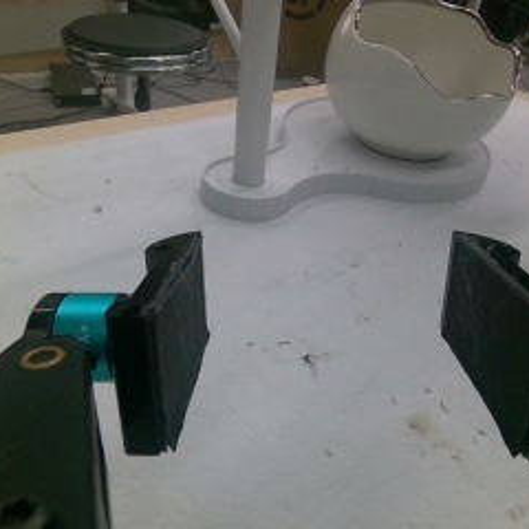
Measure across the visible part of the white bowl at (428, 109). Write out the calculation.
Physical size ≈ 12.7 cm
Edge pixels: (326, 61), (512, 98)
Size in pixels = √((512 − 326)² + (98 − 61)²) = 190 px
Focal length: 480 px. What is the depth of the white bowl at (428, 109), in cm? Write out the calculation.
Depth = focal length × physical size / size in pixels = 480 × 12.7 / 190 = 32.1 cm
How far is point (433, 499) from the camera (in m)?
0.165
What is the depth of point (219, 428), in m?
0.176
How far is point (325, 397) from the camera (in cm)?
19.3
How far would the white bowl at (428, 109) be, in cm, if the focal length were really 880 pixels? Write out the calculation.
Depth = focal length × physical size / size in pixels = 880 × 12.7 / 190 = 58.8 cm
